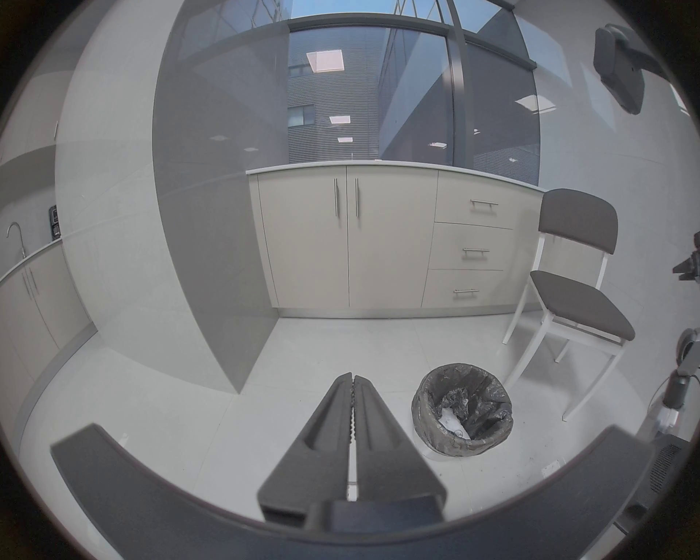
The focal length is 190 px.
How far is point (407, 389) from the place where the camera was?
0.648 m

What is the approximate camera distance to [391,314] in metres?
1.039

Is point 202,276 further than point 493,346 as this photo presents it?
No

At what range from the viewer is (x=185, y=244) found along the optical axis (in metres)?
0.400

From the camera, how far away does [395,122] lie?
936 millimetres

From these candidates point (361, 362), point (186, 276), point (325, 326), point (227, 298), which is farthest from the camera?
point (325, 326)

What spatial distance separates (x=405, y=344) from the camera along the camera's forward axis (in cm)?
87.1

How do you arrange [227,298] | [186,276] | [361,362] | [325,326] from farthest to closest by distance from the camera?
[325,326], [361,362], [227,298], [186,276]

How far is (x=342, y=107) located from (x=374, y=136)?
0.285m

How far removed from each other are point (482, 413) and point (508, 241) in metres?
0.821

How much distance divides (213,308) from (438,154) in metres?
1.436

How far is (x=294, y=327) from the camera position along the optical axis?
1.001 m

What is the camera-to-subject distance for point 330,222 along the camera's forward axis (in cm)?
77.2

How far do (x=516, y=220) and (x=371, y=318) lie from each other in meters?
0.934

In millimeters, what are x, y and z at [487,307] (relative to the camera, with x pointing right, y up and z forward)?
(848, -161, 996)

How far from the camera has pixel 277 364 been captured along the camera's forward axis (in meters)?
0.765

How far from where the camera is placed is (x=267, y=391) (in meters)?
0.637

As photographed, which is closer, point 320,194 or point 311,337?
point 320,194

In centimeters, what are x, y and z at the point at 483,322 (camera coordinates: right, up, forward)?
(80.2, -25.1, 97.1)

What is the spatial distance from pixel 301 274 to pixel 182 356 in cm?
61.3

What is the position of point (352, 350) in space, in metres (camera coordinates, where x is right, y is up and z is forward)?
(0.011, -0.325, 0.851)

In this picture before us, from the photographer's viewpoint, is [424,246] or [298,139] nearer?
[424,246]

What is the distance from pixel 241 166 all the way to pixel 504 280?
138.1 centimetres
